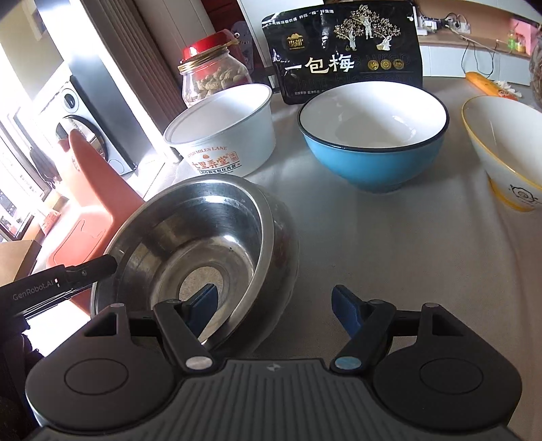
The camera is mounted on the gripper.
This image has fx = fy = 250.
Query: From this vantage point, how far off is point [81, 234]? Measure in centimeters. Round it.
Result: 63
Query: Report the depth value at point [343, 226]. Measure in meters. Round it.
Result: 0.22
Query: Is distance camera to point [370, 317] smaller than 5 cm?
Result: No
